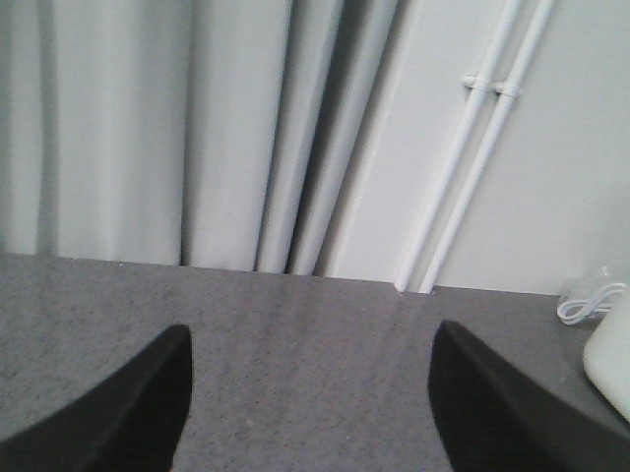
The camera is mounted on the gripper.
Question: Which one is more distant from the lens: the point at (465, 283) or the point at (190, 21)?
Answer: the point at (465, 283)

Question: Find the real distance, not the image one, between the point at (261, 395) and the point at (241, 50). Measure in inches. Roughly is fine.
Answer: approximately 16 inches

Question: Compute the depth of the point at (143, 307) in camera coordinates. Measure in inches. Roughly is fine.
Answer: approximately 24 inches

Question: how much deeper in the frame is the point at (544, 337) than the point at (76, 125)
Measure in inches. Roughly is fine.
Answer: approximately 8 inches

